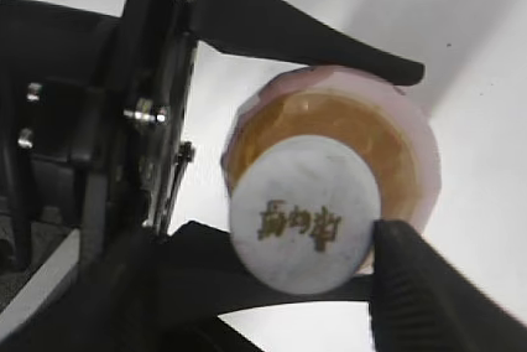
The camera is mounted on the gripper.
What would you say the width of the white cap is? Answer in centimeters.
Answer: 3
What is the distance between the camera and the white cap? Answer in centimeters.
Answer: 12
